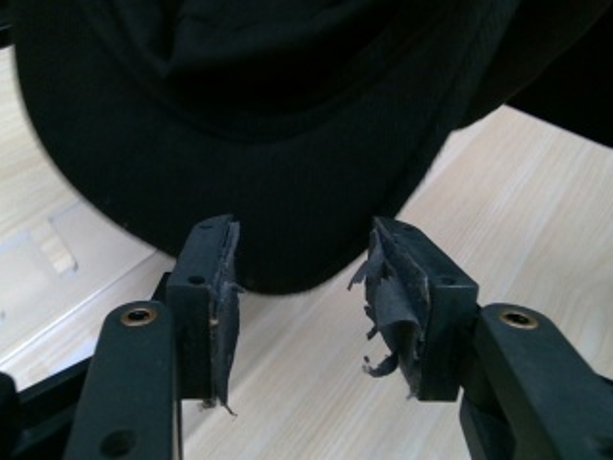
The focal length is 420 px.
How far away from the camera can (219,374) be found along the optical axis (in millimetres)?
80

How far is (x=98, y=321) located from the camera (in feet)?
0.720

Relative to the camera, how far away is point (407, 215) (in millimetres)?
310

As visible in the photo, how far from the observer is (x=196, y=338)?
0.075 m

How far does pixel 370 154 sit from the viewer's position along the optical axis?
0.147m

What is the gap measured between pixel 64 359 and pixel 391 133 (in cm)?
19.3

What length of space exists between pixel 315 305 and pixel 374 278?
0.143m

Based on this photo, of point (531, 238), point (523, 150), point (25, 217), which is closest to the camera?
point (25, 217)

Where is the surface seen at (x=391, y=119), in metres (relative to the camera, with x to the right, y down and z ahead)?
(0.028, -0.037, 0.144)

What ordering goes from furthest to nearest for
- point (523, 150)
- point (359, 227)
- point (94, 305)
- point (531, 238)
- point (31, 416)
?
point (523, 150)
point (531, 238)
point (94, 305)
point (359, 227)
point (31, 416)

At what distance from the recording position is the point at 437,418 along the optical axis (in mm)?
214

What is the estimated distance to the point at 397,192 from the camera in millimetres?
144

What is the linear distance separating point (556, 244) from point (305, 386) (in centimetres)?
21.3

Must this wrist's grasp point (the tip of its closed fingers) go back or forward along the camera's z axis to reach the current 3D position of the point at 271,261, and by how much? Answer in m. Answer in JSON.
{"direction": "forward", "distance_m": 0.045}

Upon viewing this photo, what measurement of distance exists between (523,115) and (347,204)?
356 mm

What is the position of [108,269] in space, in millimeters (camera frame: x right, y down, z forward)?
(-113, 22, 226)

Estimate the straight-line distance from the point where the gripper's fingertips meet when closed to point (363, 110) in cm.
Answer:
6.5

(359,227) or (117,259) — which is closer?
(359,227)

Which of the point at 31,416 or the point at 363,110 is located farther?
the point at 363,110

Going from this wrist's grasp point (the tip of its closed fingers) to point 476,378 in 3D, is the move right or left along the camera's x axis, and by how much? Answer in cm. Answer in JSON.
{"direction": "right", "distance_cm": 3.1}

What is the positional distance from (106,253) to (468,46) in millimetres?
194

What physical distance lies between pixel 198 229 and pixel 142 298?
0.155 meters

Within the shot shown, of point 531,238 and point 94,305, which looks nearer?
point 94,305

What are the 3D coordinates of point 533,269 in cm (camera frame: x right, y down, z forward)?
(15.1, 2.6, 29.1)

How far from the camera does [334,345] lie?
232 mm

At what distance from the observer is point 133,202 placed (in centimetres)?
17.0

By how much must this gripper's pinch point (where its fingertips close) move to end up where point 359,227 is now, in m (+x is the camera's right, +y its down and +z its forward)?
(0.019, -0.009, 0.035)
